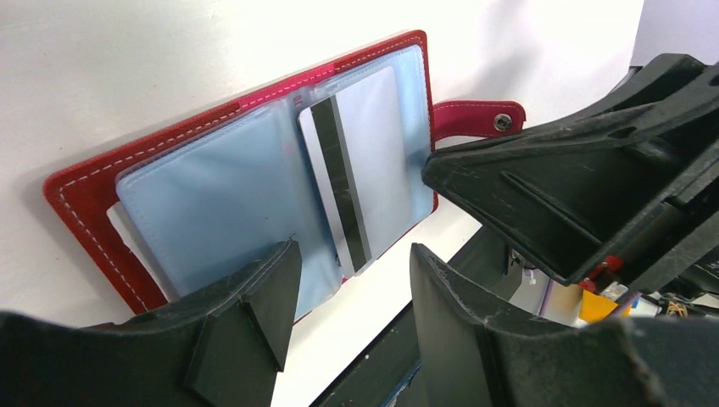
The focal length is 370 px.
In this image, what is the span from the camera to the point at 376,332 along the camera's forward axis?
0.760 feet

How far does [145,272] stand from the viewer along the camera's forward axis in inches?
4.48

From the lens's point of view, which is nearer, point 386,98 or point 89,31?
point 89,31

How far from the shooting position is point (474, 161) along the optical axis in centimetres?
16.3

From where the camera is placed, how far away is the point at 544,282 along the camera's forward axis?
1.637 ft

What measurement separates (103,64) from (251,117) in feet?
0.14

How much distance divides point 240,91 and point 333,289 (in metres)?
0.10

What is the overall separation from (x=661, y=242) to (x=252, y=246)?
0.16 meters

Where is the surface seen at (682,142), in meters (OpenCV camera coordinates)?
(0.117, -0.024, 0.133)

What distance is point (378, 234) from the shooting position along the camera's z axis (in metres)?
0.18

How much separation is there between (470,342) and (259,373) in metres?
0.06

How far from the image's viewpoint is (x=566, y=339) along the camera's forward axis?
0.123 ft

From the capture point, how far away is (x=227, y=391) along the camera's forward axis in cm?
7.5

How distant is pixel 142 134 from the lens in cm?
10.5

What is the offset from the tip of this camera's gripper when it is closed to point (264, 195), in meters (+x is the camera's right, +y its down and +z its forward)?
(-0.032, -0.021, -0.015)

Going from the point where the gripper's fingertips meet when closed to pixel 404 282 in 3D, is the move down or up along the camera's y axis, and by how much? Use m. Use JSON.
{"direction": "down", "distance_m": 0.032}

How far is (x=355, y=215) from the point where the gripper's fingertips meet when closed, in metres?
0.02

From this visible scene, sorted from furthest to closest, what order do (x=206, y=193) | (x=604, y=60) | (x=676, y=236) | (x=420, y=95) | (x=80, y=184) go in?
(x=604, y=60) > (x=420, y=95) > (x=676, y=236) > (x=206, y=193) > (x=80, y=184)

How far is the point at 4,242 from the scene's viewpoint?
9.0 centimetres

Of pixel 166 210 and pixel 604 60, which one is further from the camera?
pixel 604 60

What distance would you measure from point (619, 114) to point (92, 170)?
0.621ft

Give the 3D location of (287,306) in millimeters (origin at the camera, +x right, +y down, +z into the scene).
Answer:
(-26, 34, 125)

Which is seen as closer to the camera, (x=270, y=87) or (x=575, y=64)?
(x=270, y=87)

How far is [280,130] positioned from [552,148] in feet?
0.36

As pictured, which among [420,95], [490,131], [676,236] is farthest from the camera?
[490,131]

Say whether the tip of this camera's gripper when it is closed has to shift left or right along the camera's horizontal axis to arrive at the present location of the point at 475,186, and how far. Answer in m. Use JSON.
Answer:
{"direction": "right", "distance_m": 0.055}

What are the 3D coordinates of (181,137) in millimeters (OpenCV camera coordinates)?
(-56, -21, 112)
